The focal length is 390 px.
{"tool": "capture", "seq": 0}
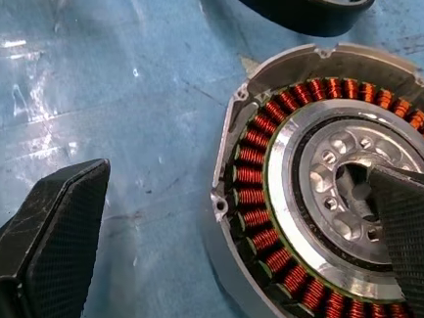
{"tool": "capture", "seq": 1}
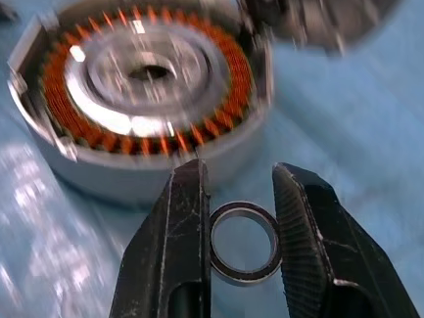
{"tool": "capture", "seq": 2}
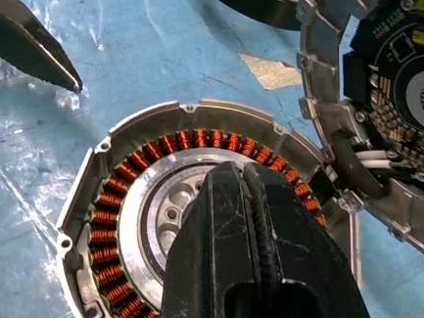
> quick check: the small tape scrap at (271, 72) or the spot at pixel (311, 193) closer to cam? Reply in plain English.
Looks like the spot at pixel (311, 193).
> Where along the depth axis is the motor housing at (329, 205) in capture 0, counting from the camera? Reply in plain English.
4.4in.
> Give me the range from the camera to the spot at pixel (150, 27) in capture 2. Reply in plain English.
I'd estimate 8.1in.
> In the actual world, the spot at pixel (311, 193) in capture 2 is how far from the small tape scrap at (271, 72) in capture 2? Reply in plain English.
Somewhere around 3.4in.
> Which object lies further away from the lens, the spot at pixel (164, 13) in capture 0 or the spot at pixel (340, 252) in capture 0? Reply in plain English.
The farther one is the spot at pixel (164, 13) in capture 0.
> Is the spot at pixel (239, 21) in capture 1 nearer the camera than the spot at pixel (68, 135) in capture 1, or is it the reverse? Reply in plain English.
The spot at pixel (68, 135) in capture 1 is in front.
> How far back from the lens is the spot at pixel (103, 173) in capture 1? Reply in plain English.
I'd say 4.8in.
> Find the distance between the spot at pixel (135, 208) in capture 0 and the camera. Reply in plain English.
It's about 5.0in away.
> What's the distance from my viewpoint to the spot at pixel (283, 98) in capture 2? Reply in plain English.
It's 7.6in away.
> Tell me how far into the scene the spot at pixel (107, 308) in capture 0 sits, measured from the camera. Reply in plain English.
Somewhere near 4.4in.
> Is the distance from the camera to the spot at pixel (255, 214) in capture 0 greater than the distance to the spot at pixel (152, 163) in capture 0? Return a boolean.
False
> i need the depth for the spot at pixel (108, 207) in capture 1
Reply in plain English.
The depth is 5.4in.
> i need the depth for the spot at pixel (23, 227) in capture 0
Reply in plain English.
2.6in.
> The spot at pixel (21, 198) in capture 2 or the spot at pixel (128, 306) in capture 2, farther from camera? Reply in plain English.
The spot at pixel (21, 198) in capture 2 is the farther one.
